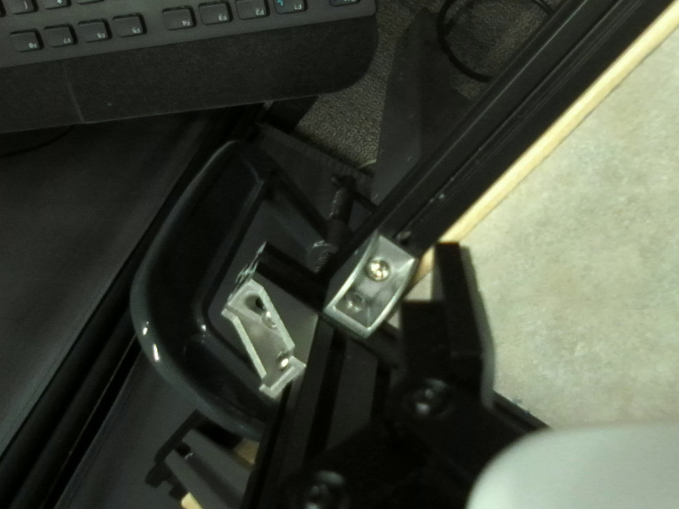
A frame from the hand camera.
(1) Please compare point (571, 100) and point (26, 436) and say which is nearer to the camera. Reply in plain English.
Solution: Point (571, 100) is closer to the camera.
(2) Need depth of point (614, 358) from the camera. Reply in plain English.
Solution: About 276 millimetres.
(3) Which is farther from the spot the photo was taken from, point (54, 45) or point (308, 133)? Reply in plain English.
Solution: I'd go with point (308, 133).
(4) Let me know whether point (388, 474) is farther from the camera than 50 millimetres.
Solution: Yes.
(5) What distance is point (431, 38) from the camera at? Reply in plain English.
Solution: It's about 1038 millimetres away.
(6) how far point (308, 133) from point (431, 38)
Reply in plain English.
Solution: They're about 272 millimetres apart.
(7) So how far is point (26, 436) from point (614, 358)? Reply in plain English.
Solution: Roughly 476 millimetres in a straight line.
